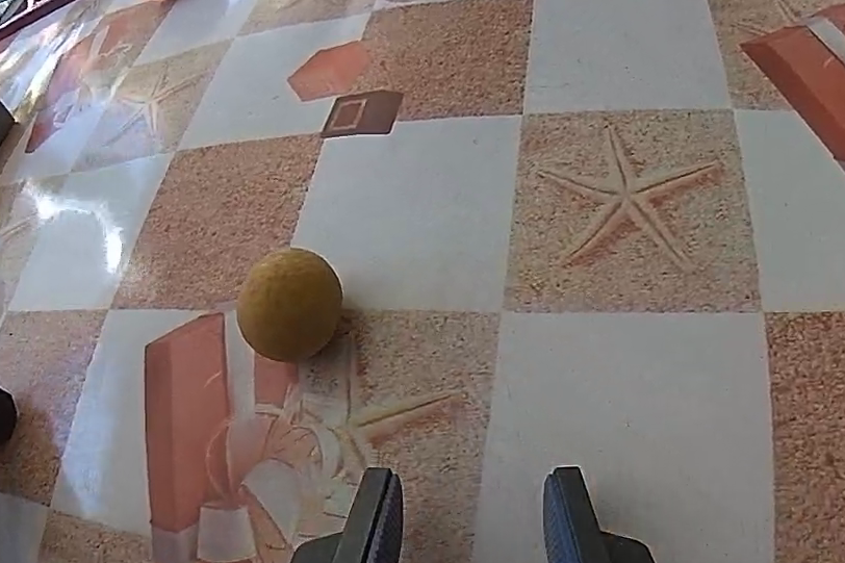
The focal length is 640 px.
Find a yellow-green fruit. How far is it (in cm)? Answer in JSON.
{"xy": [295, 293], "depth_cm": 14.2}
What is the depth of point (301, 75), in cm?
21.5
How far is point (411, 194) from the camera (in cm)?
17.4
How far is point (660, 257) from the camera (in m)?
0.148
